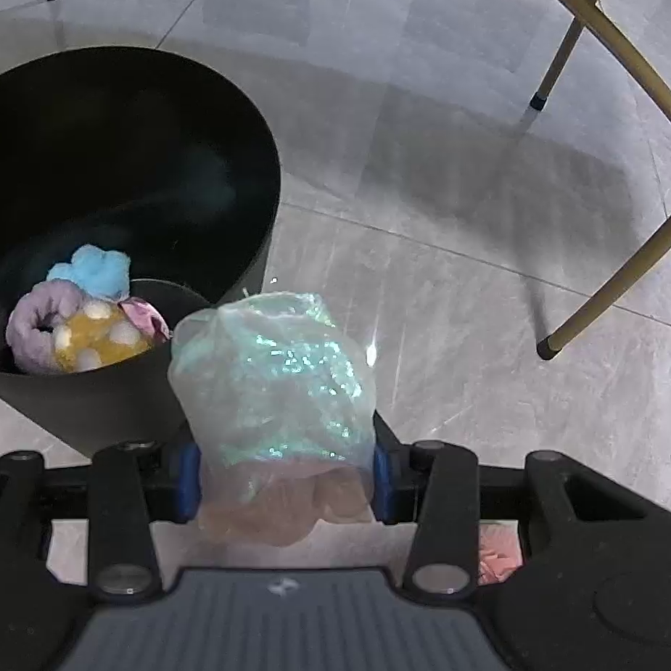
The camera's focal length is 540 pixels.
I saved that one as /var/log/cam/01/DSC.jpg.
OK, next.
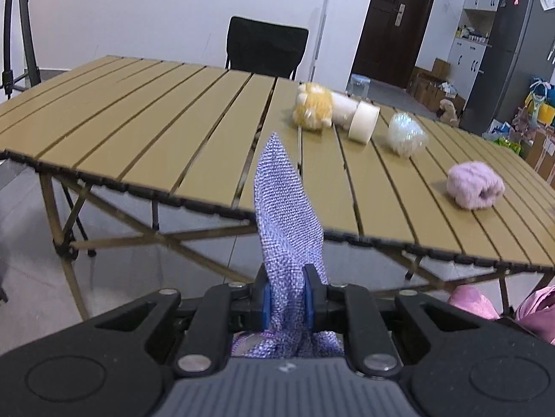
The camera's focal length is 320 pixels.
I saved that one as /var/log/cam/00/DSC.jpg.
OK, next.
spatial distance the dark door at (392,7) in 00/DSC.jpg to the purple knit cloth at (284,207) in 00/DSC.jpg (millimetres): 4364
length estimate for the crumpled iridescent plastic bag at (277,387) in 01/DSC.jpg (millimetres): 59
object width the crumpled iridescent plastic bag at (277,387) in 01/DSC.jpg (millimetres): 42
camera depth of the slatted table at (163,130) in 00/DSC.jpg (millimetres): 382
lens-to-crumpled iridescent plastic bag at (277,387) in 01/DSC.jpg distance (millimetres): 116
